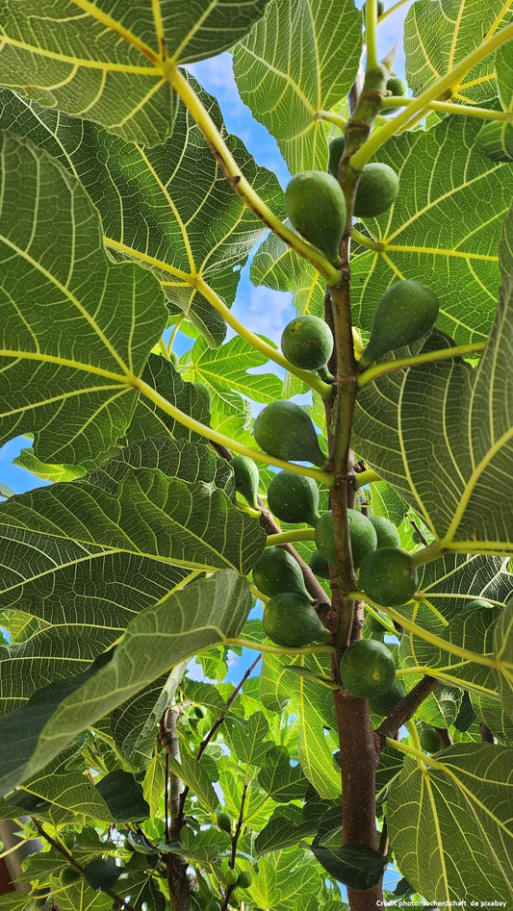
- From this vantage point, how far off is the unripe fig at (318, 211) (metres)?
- Maybe 0.531 m.
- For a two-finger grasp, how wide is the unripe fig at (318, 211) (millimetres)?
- About 29 mm.
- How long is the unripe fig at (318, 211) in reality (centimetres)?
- I'd put the unripe fig at (318, 211) at 4.8 cm.
